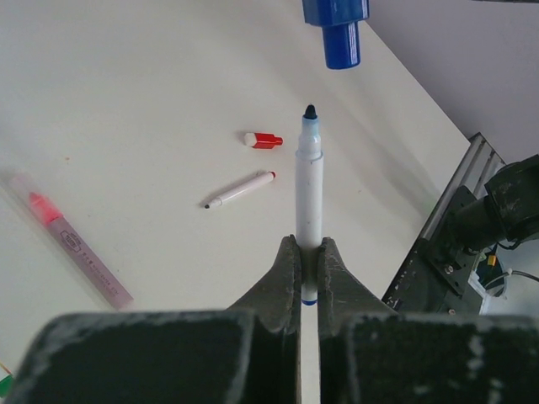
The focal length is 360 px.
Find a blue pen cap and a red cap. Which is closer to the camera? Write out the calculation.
Blue pen cap: at (342, 38), depth ≈ 8.8 cm
Red cap: at (263, 140), depth ≈ 38.2 cm
Compare the depths: 8.8 < 38.2
Closer: blue pen cap
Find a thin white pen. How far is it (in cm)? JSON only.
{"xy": [240, 189], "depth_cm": 34.6}
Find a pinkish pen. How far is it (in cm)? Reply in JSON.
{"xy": [71, 240], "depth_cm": 24.6}
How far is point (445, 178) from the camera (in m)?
0.585
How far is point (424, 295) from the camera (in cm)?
42.3
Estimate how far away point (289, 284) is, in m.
0.095
